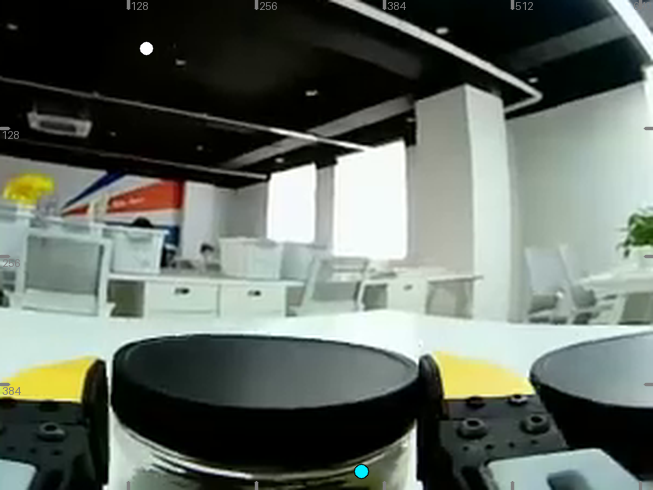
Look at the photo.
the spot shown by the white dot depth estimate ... 3.57 m
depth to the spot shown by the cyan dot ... 0.09 m
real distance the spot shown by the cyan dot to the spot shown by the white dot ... 4.22 m
